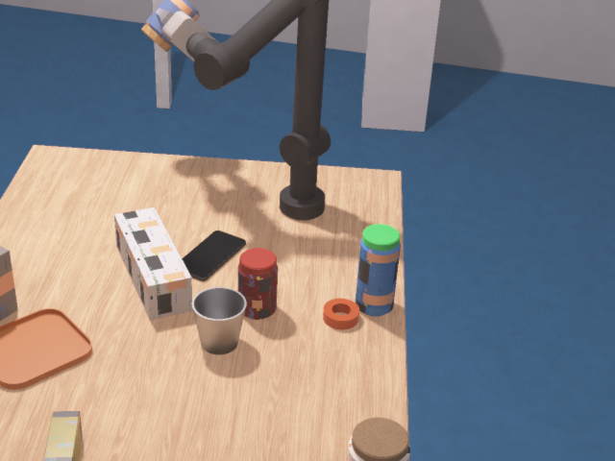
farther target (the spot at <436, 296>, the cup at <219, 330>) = The spot at <436, 296>.
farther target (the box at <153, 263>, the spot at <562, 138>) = The spot at <562, 138>.
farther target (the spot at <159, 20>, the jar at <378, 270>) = The spot at <159, 20>.
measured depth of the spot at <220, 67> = 5.6 ft.
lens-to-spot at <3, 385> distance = 4.9 ft.
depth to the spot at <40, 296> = 5.5 ft.
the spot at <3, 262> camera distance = 5.2 ft.
